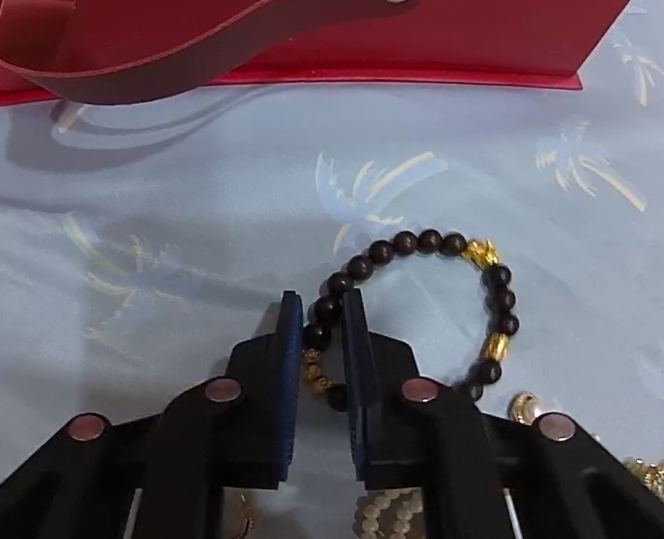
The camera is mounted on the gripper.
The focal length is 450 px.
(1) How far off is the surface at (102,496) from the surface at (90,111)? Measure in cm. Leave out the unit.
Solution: 15
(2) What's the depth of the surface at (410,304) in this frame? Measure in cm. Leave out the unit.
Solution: 14
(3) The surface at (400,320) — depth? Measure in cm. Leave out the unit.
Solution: 13
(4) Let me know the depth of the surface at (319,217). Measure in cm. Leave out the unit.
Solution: 14
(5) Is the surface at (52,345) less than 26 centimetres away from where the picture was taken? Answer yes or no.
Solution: Yes
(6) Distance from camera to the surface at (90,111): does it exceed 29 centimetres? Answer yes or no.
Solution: No
